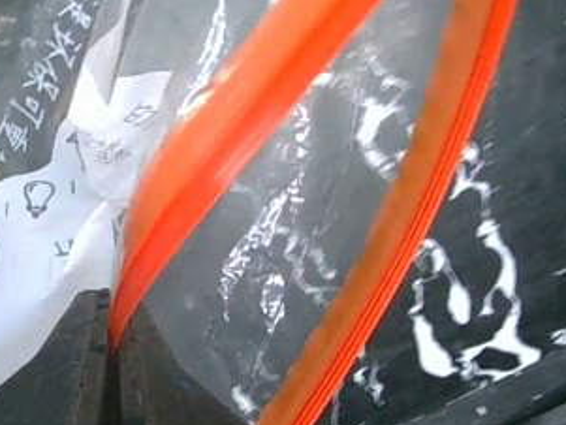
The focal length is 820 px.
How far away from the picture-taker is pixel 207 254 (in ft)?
0.850

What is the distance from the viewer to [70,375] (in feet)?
0.324

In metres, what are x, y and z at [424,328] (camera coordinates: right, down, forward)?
(0.046, 0.039, 0.290)

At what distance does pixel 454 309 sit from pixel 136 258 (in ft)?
0.627

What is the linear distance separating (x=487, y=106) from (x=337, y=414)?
0.374 feet

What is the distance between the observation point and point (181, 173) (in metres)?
0.115

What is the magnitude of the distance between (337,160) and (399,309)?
0.058 metres

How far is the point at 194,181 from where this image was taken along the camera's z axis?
115 mm

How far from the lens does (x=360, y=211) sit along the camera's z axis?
0.270 m

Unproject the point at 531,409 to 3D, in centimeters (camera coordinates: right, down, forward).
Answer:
(8.8, 7.1, 31.6)

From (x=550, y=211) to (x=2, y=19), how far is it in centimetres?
18.7

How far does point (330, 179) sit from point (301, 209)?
13 millimetres

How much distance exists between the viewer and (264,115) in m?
0.117

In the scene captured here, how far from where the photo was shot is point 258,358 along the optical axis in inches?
10.82

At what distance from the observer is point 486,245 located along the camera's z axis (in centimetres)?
28.7

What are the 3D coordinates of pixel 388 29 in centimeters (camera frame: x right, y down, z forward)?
(3.0, -5.5, 25.6)

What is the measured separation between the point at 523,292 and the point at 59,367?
0.224 meters

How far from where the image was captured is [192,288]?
0.856ft
